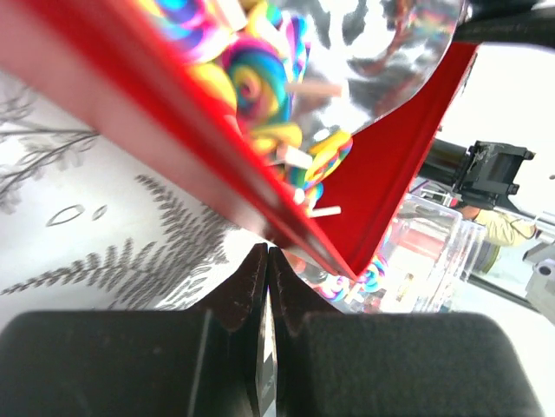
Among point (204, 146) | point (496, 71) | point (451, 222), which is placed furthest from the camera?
point (496, 71)

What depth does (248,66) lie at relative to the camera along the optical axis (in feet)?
0.285

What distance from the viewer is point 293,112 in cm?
9.7

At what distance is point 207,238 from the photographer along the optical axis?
0.472ft

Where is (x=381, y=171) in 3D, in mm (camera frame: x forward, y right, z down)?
(161, 53, -19)

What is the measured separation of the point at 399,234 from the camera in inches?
7.77

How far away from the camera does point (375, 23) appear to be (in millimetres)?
118

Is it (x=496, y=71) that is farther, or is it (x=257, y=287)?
(x=496, y=71)

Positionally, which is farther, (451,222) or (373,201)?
(451,222)

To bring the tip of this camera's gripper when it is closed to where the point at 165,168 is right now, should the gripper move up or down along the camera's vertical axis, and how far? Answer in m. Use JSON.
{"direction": "up", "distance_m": 0.030}

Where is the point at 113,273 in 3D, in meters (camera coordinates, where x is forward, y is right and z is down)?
(0.108, -0.050, 0.020)

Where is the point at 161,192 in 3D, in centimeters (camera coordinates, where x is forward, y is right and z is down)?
(11.1, -3.6, -0.6)

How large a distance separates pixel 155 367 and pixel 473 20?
0.160 meters

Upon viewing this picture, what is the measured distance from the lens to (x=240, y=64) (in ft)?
0.284

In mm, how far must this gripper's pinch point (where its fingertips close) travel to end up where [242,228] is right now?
23

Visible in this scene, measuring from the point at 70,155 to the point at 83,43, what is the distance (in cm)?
4.3

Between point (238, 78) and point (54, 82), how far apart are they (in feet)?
0.138

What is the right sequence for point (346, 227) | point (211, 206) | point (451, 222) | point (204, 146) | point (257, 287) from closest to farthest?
point (204, 146) → point (257, 287) → point (211, 206) → point (346, 227) → point (451, 222)

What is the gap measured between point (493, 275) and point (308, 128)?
10.725ft

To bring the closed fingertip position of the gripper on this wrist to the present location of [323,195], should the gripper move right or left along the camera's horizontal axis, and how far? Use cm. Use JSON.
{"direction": "right", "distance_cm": 2.6}

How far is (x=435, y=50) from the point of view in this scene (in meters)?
0.126

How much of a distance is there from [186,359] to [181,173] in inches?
2.68

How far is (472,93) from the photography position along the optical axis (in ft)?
2.250

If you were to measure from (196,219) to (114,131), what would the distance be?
5.8 cm

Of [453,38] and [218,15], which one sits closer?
[218,15]

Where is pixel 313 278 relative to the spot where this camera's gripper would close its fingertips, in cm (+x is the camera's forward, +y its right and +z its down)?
(6.4, 2.8, 2.4)

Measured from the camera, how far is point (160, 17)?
68 mm
